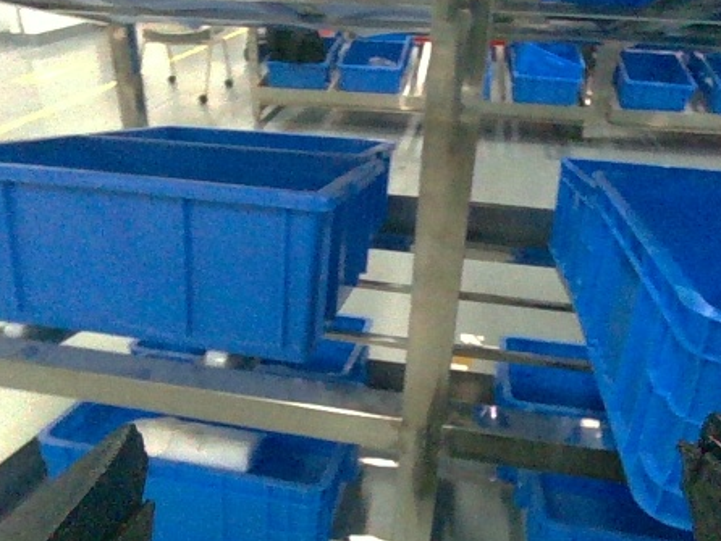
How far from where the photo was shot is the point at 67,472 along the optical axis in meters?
0.086

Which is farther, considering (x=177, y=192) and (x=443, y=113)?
(x=177, y=192)

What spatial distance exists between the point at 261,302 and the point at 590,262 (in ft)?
1.248

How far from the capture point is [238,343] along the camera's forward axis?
641 millimetres

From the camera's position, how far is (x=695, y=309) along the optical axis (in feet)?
1.281

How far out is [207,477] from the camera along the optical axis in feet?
2.777

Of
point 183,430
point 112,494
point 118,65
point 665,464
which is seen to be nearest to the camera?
point 112,494

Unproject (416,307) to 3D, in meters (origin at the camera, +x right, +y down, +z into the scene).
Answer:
(0.044, 0.030, 0.517)

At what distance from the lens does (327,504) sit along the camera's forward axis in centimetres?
86.3

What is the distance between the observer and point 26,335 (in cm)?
68.6

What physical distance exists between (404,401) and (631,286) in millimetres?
221

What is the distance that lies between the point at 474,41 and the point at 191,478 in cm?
67.1

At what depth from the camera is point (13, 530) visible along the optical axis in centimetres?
7.5

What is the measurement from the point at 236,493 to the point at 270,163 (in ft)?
1.484

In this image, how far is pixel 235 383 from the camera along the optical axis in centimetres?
61.3

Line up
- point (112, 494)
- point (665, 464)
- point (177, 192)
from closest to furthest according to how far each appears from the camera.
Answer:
point (112, 494)
point (665, 464)
point (177, 192)

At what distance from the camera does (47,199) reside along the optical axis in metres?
0.634

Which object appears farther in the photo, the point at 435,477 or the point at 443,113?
the point at 435,477

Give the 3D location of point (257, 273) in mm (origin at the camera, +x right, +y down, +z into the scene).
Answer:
(-96, 4, 614)

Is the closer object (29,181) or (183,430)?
(29,181)

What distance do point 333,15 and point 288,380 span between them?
0.507 m

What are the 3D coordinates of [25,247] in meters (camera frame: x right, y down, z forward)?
(-0.337, -0.022, 0.657)

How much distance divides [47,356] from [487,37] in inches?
19.89
